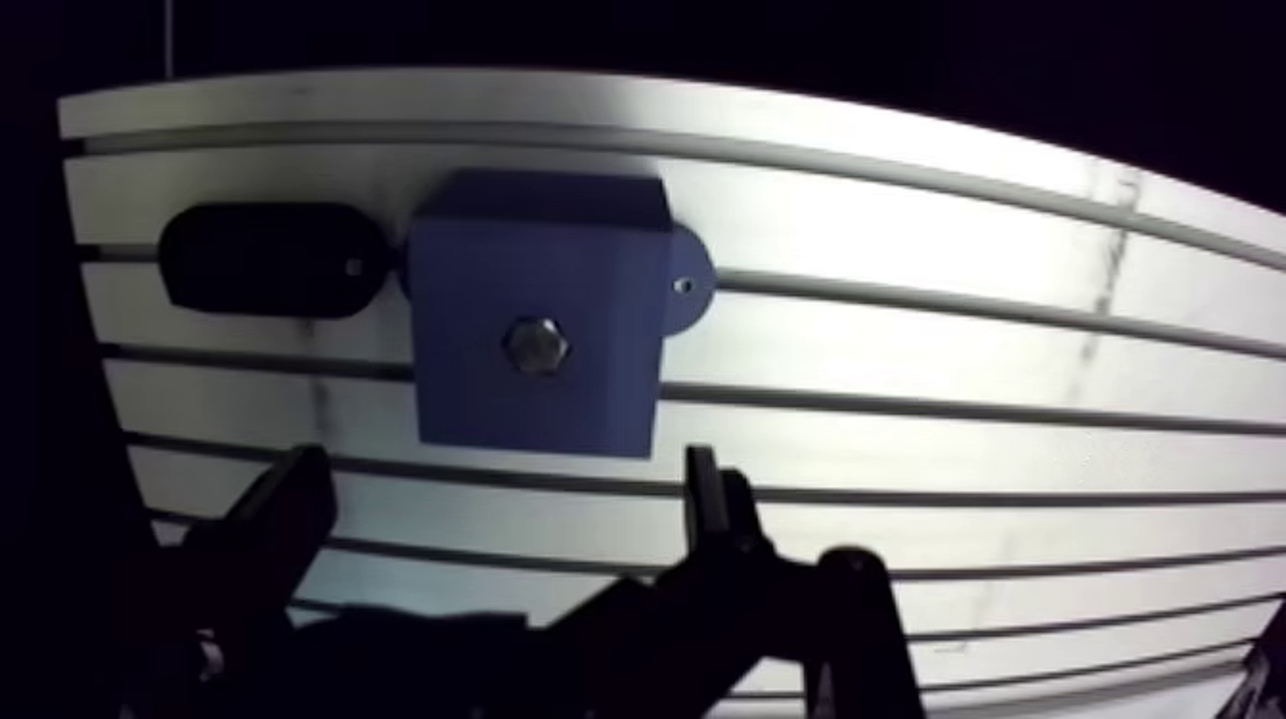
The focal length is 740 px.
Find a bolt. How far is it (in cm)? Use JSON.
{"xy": [538, 348], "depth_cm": 21.0}
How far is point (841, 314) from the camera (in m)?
0.284
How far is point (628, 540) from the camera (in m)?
0.336
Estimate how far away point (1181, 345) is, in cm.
29.0
